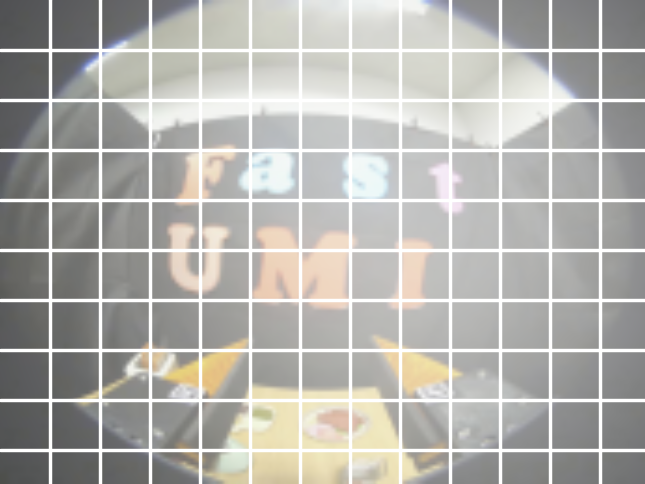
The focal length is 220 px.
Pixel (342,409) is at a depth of 48.3 cm.
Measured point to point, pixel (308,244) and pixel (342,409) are 65.6 cm apart.
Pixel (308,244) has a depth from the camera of 77.7 cm.
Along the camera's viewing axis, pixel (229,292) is 75.5 cm out.
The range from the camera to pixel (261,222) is 78.2 cm.
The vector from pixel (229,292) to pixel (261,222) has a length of 32.4 cm.
